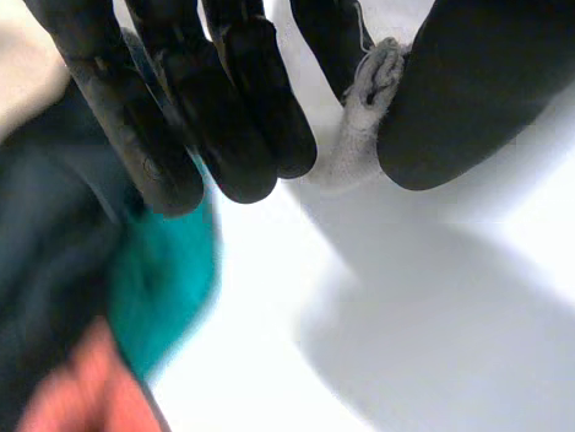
> Is the spot at pixel [557, 366] nearer to the camera than the spot at pixel [85, 399], or the other way round?
the spot at pixel [557, 366]
> In this picture, how far from the camera is the spot at pixel [548, 414] in mm?
188mm
> The spot at pixel [303, 328] is how far from the camera in mm?
248mm
> Depth estimate for the spot at pixel [23, 417], please. Use mm.
227mm
> For this image, determine the depth of the spot at pixel [483, 403]. Use mm.
200mm
